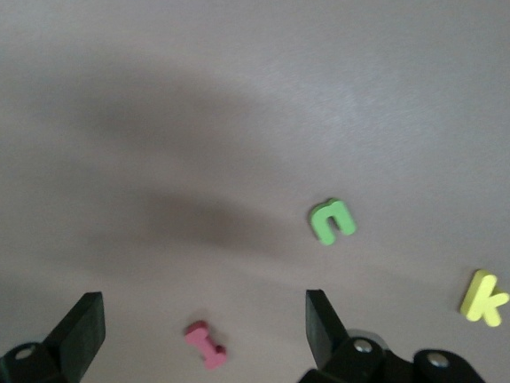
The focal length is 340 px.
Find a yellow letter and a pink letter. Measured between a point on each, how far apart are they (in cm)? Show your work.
Yellow letter: at (482, 298), depth ≈ 21.9 cm
Pink letter: at (206, 346), depth ≈ 23.4 cm
Difference in the image plane ≈ 18.3 cm
Depth difference = 23.4 - 21.9 = 1.5 cm
Straight-line distance = √(difference in the image plane² + depth difference²) = √(18.3² + 1.5²) = 18.4 cm
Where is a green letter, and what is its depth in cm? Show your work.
Location: (322, 220)
Edges: (313, 230), (349, 212)
Apparent size = √((349 - 313)² + (230 - 212)²) = 40 px
Actual size ≈ 2.5 cm
Distance = focal length × actual size / apparent size = 340 × 2.5 / 40 = 21.2 cm
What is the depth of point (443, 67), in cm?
20.2
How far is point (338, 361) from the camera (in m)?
0.097
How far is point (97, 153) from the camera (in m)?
0.220
